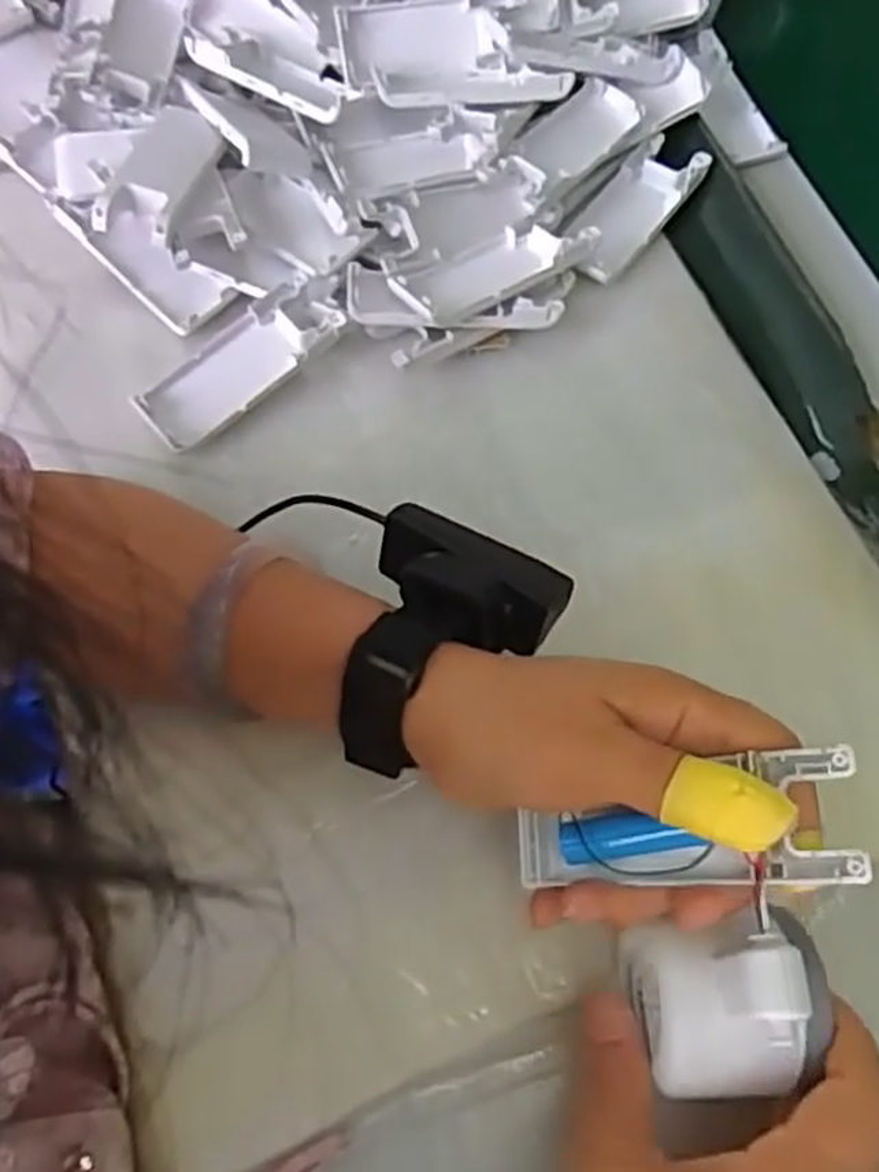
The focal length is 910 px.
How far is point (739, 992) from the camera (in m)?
0.256
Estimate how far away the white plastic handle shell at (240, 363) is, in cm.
44.6
